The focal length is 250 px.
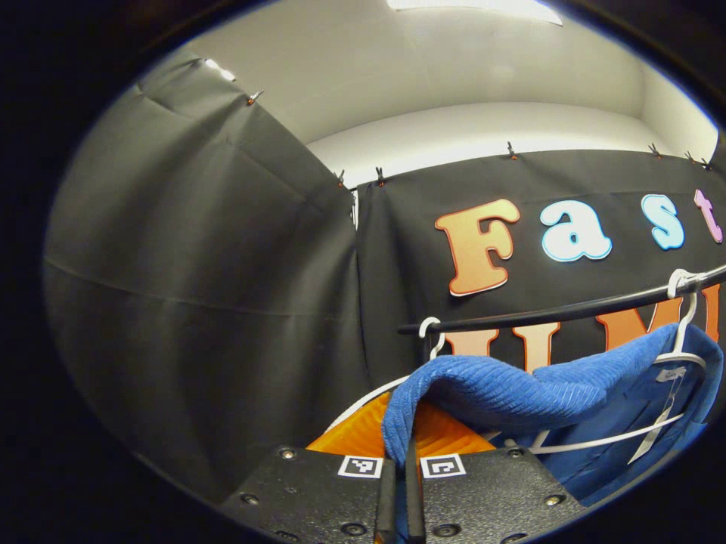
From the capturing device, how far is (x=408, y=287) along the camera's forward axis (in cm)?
74.6

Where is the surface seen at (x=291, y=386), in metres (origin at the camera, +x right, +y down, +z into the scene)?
(-0.185, 0.310, 0.511)

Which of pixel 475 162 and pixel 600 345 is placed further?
pixel 475 162

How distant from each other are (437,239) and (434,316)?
0.269 meters

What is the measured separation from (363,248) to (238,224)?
48.4cm

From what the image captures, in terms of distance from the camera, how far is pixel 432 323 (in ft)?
1.099

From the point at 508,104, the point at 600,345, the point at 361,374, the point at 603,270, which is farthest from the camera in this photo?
the point at 508,104

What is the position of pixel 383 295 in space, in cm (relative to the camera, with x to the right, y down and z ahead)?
(6.7, 8.6, 78.4)

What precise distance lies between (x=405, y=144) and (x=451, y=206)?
3.890ft

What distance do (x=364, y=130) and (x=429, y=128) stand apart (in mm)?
630

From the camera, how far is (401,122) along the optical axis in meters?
1.682

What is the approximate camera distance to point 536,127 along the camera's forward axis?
1078mm

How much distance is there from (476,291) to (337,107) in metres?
1.968

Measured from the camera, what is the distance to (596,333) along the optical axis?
38.4cm

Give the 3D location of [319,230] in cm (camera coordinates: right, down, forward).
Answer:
(-14.2, -15.1, 75.7)

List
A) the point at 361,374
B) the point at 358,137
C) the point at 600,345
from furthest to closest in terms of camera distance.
the point at 358,137 > the point at 361,374 > the point at 600,345

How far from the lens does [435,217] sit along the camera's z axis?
2.468 feet

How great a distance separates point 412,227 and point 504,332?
0.477m

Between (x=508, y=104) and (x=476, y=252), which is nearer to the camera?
(x=476, y=252)

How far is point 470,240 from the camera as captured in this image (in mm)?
661

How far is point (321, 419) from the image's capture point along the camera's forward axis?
1.780 ft

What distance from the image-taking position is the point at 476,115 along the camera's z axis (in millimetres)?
1341
